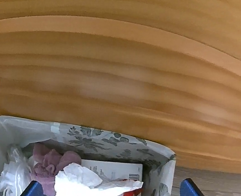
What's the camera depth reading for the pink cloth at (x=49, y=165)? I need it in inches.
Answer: 8.4
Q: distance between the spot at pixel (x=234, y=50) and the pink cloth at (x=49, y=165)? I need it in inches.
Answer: 9.6
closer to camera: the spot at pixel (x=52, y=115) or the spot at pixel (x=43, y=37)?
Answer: spot at pixel (x=43, y=37)
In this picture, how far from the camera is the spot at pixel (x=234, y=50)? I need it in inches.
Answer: 3.0
